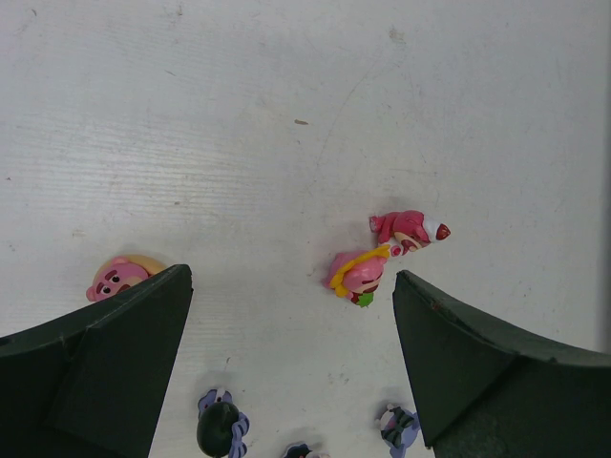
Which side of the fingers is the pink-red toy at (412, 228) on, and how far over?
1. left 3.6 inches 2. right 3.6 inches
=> 2. right 3.6 inches
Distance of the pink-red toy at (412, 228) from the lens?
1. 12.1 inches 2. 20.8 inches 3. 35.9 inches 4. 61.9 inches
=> 1. 12.1 inches
